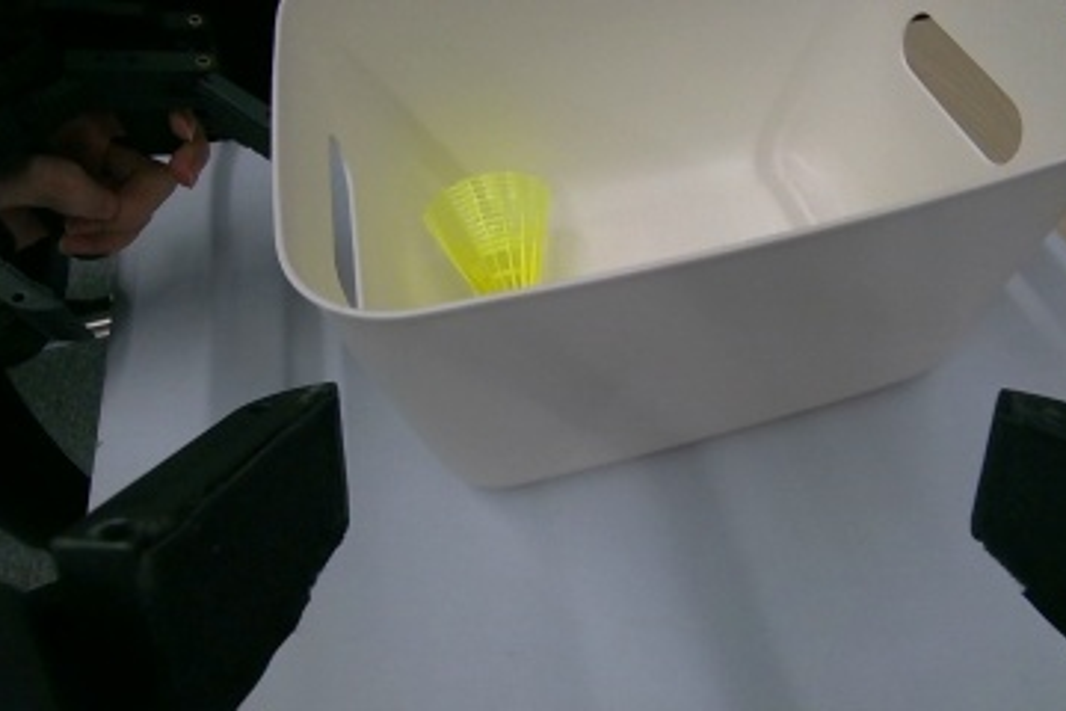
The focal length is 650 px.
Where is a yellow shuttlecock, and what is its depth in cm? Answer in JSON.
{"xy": [487, 214], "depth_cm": 30.7}
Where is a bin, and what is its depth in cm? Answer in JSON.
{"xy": [863, 250], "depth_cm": 17.9}
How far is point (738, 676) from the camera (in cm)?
24.3
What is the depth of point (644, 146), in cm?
35.7
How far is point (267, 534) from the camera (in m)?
0.070
